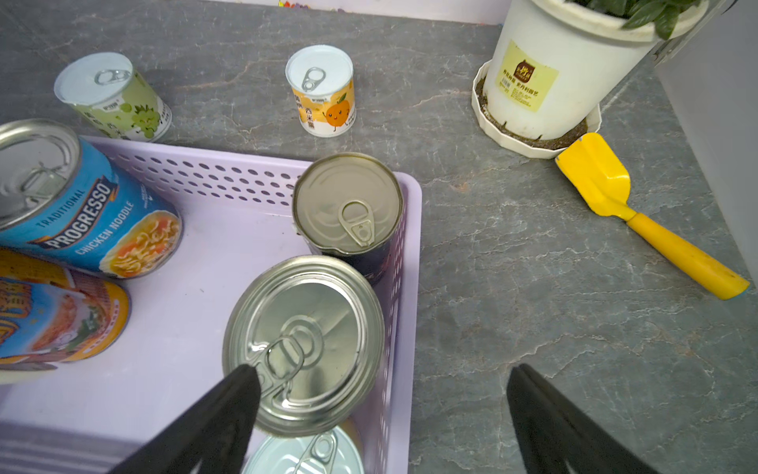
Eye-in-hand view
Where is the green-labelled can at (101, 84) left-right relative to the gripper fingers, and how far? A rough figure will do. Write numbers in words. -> Thirty centimetres left
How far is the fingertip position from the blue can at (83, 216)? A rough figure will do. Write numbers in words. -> Twenty-four centimetres
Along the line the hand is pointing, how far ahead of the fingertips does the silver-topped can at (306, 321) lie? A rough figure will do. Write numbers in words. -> Five centimetres
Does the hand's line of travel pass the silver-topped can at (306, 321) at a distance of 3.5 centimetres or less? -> No
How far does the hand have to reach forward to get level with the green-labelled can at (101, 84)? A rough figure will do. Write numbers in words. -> Twenty-five centimetres
